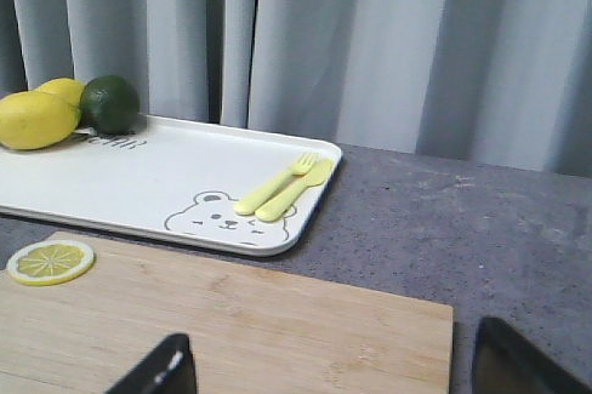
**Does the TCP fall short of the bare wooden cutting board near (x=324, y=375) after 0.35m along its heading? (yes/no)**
No.

